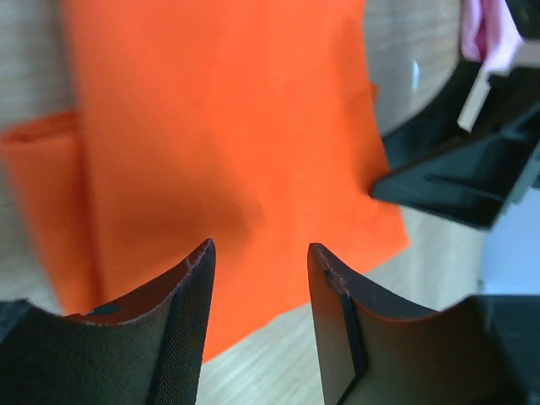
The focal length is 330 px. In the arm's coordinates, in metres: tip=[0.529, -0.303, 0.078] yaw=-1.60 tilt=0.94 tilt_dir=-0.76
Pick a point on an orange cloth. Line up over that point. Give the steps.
Orange cloth: at (229, 126)
Where the gripper would land: (218, 227)
Gap right in the picture ~ 0.009 m
Gap up in the picture ~ 0.052 m
Picture right, in the arm's axes = (cos(yaw), sin(yaw)) = (cos(-1.60), sin(-1.60)) = (-0.029, -1.000)
Picture up, in the arm's axes = (-sin(yaw), cos(yaw)) = (1.000, -0.029)
Move = gap right * picture right + gap up * picture up = 0.009 * (-0.029, -1.000) + 0.052 * (1.000, -0.029) = (0.052, -0.011) m
Goal = tip + move = (0.529, -0.303) + (0.052, -0.011) = (0.581, -0.314) m
Distance to move = sqrt(0.052**2 + (-0.011)**2) = 0.053 m
Lined up before moving (within 0.02 m)? 0.053 >= 0.02, so no
